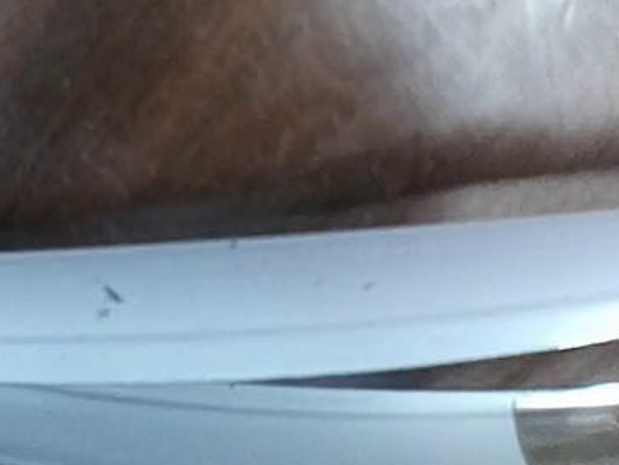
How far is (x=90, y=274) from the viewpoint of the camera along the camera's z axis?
0.07 meters

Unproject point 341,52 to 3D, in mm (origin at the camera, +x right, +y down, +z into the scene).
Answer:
(4, -20, 64)

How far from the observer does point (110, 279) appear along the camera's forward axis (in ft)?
0.21

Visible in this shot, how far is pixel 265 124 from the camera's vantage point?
6.8 cm

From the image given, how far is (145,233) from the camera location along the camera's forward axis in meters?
0.07

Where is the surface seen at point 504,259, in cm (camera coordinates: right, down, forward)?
(2.3, 0.3, 6.5)

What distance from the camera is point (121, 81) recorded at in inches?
2.43

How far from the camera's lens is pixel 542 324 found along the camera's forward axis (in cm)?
6.1

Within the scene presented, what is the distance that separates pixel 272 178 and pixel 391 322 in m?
0.02

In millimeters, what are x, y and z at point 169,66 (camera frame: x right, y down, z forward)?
(-16, -19, 62)

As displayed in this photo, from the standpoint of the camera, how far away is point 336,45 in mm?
63

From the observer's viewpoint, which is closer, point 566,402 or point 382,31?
point 382,31

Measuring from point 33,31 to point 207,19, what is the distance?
2.0 centimetres

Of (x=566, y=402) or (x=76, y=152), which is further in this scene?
(x=566, y=402)

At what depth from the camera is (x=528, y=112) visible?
7.2 cm

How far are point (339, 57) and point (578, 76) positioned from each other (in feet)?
0.11

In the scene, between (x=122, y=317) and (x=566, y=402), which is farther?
(x=566, y=402)

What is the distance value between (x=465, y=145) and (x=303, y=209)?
2.3cm

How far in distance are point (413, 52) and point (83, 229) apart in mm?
48

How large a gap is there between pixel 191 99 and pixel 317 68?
0.01m

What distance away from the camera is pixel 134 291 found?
64 mm
